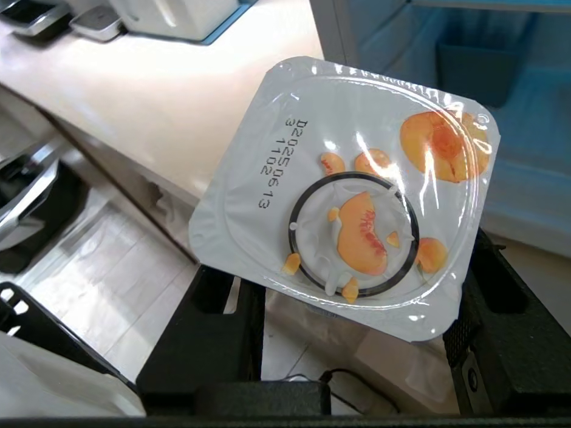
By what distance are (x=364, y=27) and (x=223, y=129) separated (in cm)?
40.7

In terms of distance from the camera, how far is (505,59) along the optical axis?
1.264 ft

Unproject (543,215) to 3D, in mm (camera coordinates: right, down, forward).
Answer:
(239, 1, 351)

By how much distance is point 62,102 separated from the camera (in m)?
0.963

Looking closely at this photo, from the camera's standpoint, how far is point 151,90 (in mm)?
858

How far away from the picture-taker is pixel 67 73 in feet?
3.513

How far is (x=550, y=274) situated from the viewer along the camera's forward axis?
0.365m

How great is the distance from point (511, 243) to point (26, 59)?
1394 mm

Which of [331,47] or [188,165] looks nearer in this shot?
[331,47]

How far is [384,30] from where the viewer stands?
13.30 inches

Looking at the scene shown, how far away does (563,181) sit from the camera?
0.363m

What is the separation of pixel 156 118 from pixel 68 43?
0.643m

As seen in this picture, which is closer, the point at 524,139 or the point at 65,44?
the point at 524,139

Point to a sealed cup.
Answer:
[348, 196]

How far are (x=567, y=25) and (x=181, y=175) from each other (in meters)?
0.541

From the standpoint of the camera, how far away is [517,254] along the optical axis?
388mm

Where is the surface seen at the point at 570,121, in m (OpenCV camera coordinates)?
(0.302, -0.098, 0.399)

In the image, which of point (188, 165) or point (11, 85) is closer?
point (188, 165)
